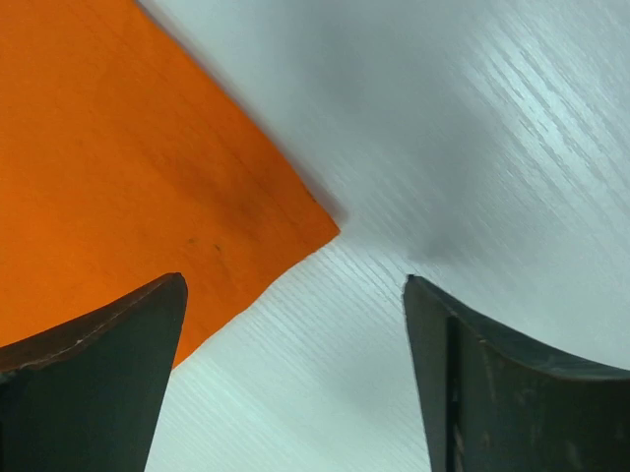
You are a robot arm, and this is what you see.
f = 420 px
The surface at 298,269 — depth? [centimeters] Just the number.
17.6
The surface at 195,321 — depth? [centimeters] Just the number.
20.1
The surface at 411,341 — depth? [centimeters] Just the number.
13.3
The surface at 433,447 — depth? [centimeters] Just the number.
11.2
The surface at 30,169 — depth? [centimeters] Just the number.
18.9
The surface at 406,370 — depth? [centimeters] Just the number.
18.3
